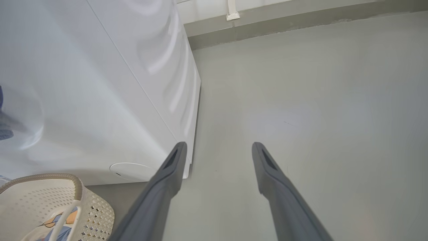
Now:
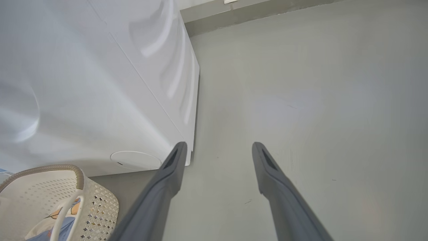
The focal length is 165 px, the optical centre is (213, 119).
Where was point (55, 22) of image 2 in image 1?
[69, 43]
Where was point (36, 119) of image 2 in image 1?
[41, 127]
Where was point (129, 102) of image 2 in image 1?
[133, 117]
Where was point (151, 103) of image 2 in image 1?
[153, 117]
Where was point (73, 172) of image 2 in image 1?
[71, 181]
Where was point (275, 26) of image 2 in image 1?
[274, 44]
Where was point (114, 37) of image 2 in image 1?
[122, 56]
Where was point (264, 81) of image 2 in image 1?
[263, 97]
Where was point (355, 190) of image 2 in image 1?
[350, 209]
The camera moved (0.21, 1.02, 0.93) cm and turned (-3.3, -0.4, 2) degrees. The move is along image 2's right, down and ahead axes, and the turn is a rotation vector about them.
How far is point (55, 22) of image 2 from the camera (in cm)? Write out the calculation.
In image 1: (69, 43)
Lens distortion: too large to triangulate
Estimated depth ≈ 13.2 cm
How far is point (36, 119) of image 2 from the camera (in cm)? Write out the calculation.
In image 1: (41, 127)
Lens distortion: too large to triangulate
Estimated depth ≈ 23.8 cm
